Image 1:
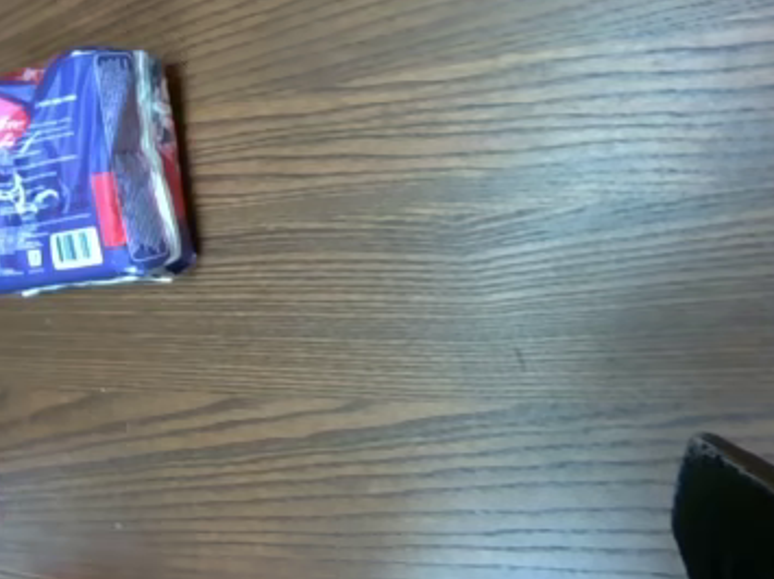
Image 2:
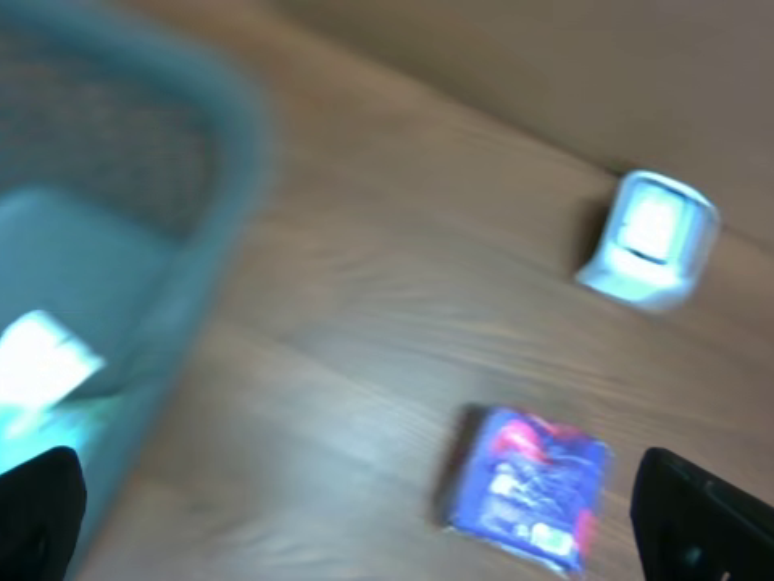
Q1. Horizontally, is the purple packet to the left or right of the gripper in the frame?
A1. right

